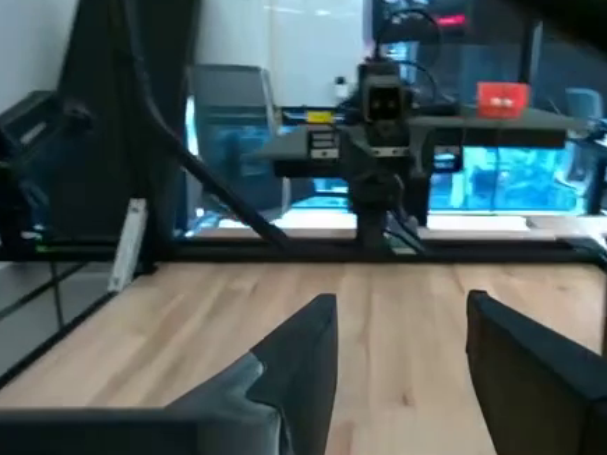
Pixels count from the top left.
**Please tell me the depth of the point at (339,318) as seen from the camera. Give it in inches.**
22.5 inches.

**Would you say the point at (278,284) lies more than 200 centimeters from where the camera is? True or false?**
False.

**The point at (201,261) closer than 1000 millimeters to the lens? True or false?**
True.

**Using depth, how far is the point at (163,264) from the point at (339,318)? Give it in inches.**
13.8 inches.

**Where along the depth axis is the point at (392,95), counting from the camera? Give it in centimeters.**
53.5 centimeters.

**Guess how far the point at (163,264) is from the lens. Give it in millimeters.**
782 millimeters.

